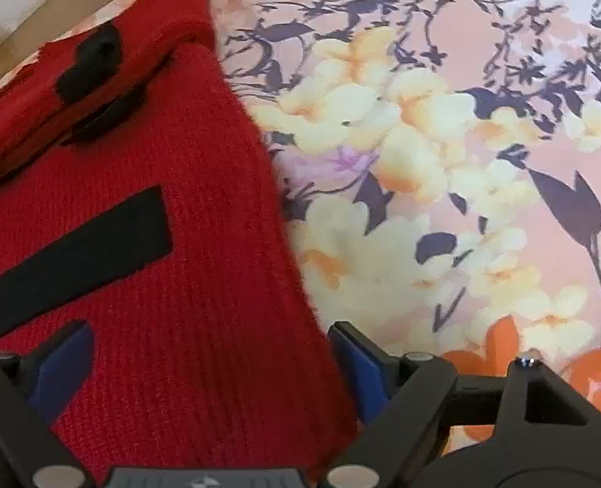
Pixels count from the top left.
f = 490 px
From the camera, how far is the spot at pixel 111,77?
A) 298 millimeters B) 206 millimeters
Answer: A) 298 millimeters
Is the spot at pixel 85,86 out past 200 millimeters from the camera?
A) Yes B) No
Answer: A) Yes
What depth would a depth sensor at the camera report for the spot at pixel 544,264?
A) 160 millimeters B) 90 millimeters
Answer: A) 160 millimeters
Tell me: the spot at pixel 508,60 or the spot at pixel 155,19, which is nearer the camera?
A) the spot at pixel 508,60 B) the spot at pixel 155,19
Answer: A) the spot at pixel 508,60
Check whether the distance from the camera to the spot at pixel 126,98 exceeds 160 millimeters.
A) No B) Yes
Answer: B) Yes
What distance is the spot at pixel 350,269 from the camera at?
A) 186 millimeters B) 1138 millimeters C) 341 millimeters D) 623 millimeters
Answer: A) 186 millimeters
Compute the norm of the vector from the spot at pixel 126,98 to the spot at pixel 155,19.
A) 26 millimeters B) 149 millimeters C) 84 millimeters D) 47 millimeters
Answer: C) 84 millimeters
